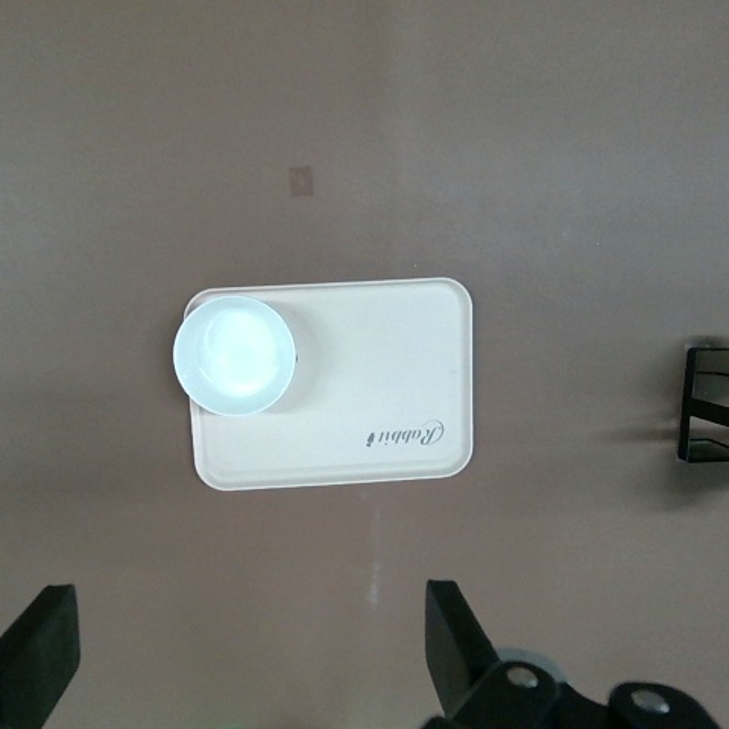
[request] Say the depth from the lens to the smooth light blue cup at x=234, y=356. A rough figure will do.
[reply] Around 0.61 m
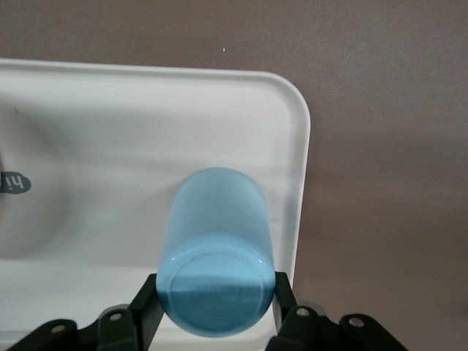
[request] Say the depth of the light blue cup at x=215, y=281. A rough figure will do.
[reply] Around 0.13 m
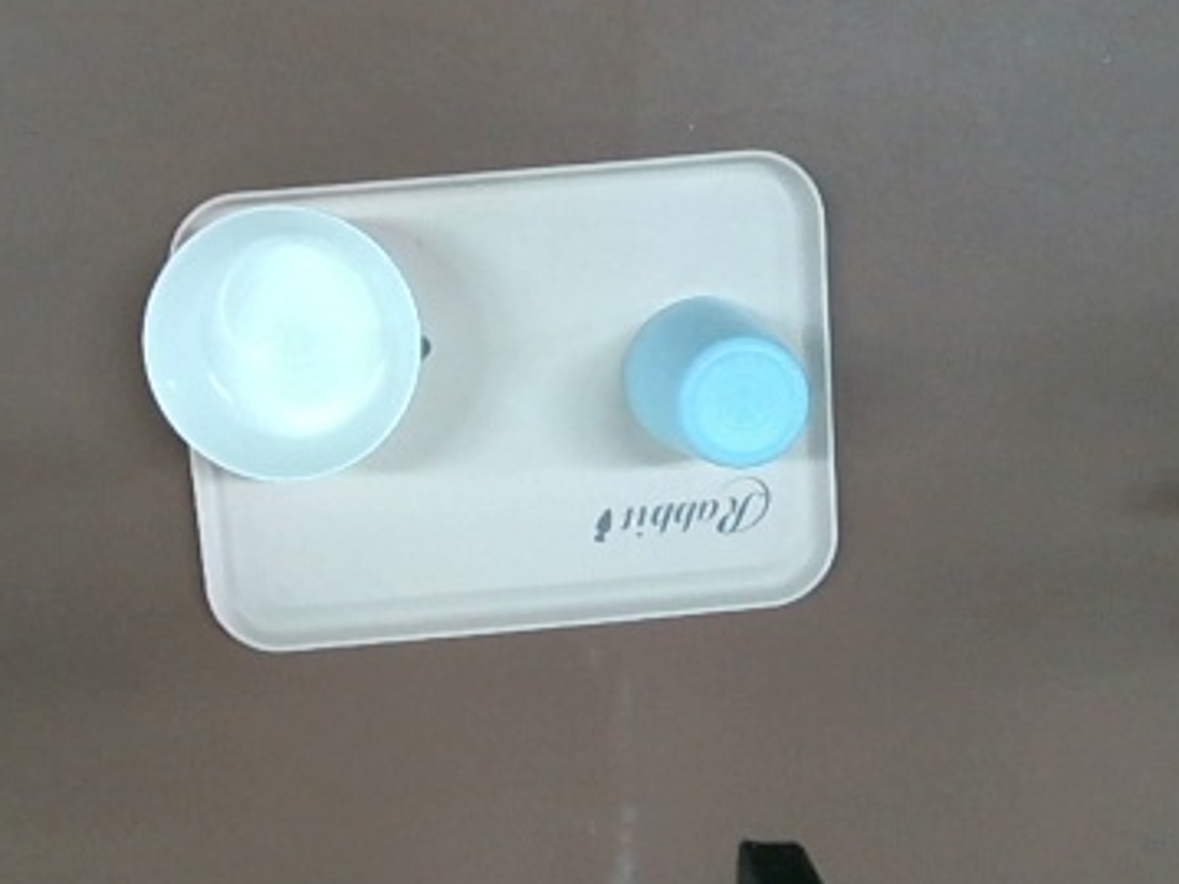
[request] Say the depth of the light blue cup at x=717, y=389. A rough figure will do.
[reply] Around 0.52 m
